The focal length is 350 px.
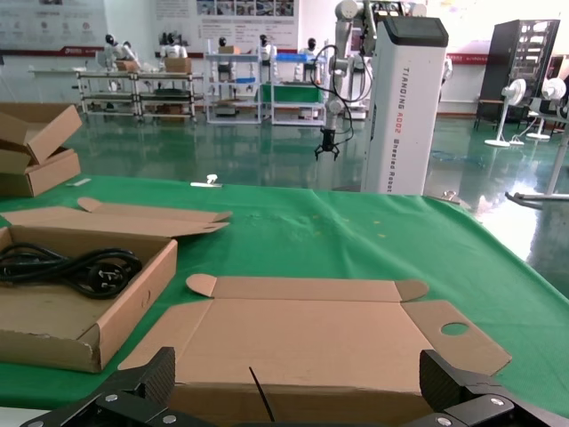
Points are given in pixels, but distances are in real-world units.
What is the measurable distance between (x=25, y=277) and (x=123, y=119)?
473.4cm

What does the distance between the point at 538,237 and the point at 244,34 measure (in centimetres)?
432.6

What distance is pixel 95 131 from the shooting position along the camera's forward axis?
3.984 meters

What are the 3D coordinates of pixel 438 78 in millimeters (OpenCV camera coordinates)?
(630, -562, 1427)

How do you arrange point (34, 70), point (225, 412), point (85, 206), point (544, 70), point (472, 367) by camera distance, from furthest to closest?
point (34, 70), point (544, 70), point (85, 206), point (472, 367), point (225, 412)

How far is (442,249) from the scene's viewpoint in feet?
1.873

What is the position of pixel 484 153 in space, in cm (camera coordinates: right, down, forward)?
(214.5, -66.6, 374.5)

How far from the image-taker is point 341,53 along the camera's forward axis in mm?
1795

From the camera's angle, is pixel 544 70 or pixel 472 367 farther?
pixel 544 70

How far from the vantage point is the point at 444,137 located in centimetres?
428.5

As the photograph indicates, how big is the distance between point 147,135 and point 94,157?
867 mm

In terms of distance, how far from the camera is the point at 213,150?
3.427 m

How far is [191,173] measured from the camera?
2824 millimetres

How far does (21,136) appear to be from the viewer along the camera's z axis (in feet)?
2.101

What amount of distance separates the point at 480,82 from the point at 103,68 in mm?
5093

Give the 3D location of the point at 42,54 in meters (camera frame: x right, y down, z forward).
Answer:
(-3.198, -2.100, 4.514)

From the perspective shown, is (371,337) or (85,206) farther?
(85,206)

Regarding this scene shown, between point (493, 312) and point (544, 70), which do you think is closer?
point (493, 312)

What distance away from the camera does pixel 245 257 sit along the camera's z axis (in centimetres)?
52.2

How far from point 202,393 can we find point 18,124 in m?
0.641

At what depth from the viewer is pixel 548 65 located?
3.997 m

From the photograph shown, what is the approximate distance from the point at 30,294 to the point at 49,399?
0.594ft

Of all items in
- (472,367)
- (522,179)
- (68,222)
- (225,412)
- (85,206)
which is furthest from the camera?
(522,179)
